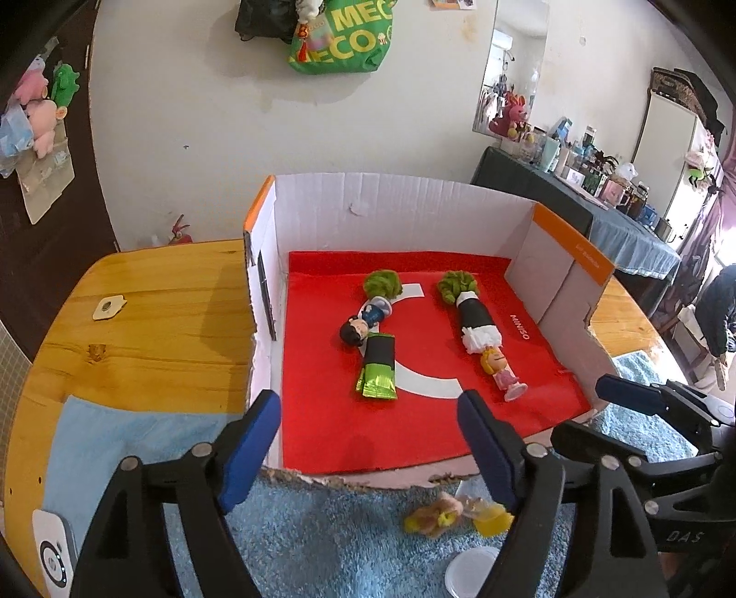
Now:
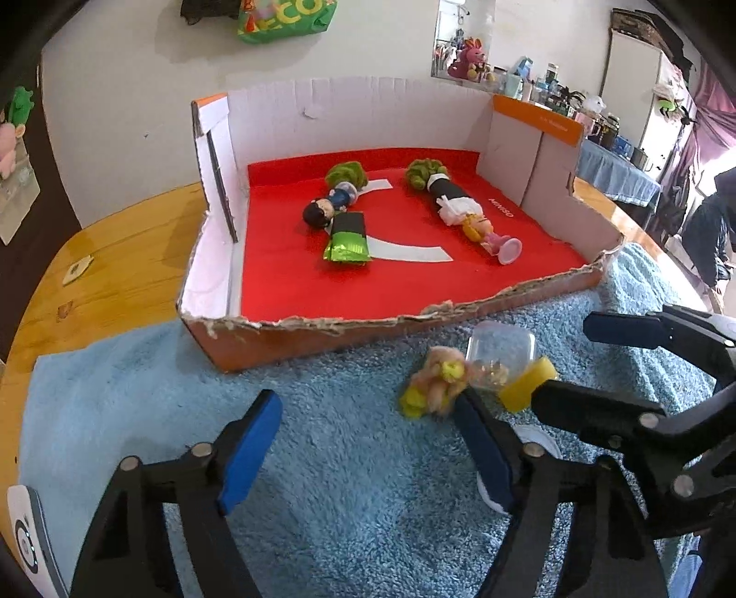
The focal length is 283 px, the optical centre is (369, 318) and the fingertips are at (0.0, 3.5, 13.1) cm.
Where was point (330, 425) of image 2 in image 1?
[348, 531]
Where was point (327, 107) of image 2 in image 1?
[373, 205]
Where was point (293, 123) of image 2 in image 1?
[337, 217]
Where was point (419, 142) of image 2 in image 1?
[456, 247]
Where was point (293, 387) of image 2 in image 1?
[323, 500]
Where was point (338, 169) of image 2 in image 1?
[376, 278]
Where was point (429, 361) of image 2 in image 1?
[433, 507]
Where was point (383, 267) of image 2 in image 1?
[406, 401]
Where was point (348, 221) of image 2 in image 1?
[380, 347]
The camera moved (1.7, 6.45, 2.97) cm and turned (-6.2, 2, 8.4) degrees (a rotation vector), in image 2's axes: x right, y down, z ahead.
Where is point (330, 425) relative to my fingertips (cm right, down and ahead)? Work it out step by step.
In image 1: (348, 531)
Lens distortion: too large to triangulate
Estimated depth ≈ 11.3 cm
Right of the camera ≈ -1.6 cm
Down from the camera ≈ 4.5 cm
Offset = (right, down, depth) − fingertips = (-1.6, 4.5, 11.3) − (0.0, 3.5, 13.1) = (-1.6, 1.0, -1.8) cm
Between the fingers? yes
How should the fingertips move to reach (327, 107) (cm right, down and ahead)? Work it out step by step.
In image 1: (373, 205)
Lens distortion: too large to triangulate
Estimated depth ≈ 20.4 cm
Right of the camera ≈ -3.8 cm
Down from the camera ≈ -19.4 cm
Offset = (right, down, depth) − fingertips = (-3.8, -19.4, 20.4) − (0.0, 3.5, 13.1) = (-3.8, -22.9, 7.3) cm
Between the fingers? no
